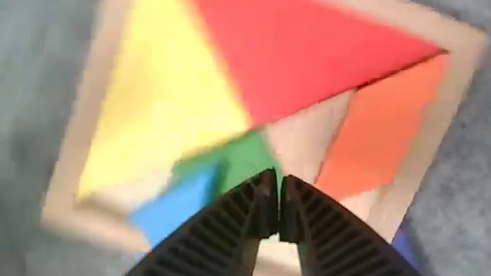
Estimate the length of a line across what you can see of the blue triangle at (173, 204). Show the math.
Real size ≈ 3.3 cm
Edge pixels: (142, 230), (217, 169)
Apparent size = √((217 - 142)² + (230 - 169)²) = 97 px
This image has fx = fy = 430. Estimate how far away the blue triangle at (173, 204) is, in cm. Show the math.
Depth = focal length × real size / apparent size = 430 × 3.3 / 97 = 14.6 cm
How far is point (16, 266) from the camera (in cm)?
16.7
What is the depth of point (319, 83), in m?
0.144
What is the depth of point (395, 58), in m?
0.142
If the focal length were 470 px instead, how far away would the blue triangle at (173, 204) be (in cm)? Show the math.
Depth = focal length × real size / apparent size = 470 × 3.3 / 97 = 16.0 cm
